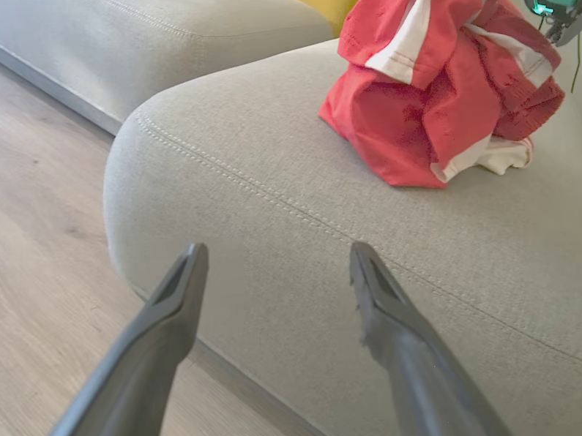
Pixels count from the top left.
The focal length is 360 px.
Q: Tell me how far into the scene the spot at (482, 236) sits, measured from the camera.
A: ~287 millimetres.
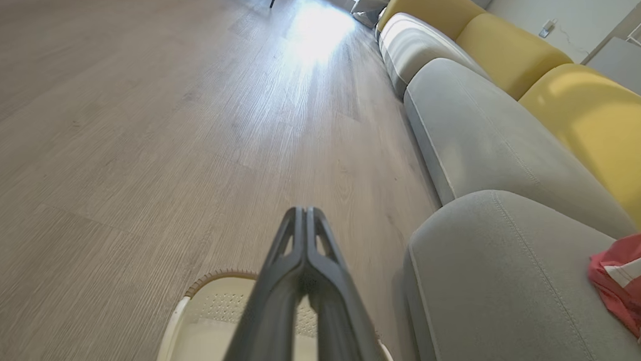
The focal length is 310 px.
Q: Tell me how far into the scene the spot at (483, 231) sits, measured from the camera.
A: ~558 millimetres.
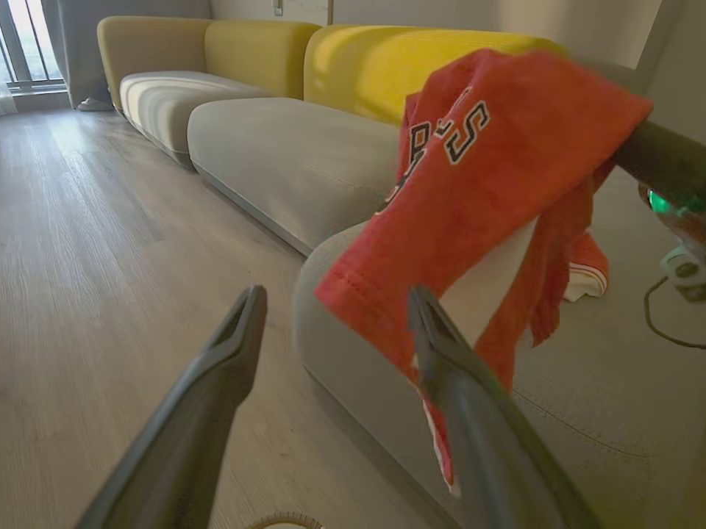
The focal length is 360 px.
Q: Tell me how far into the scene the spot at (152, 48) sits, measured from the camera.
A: ~2242 millimetres.
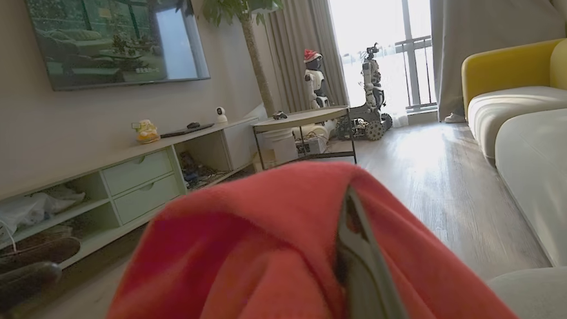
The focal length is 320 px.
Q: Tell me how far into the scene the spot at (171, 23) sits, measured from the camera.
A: ~2440 millimetres.
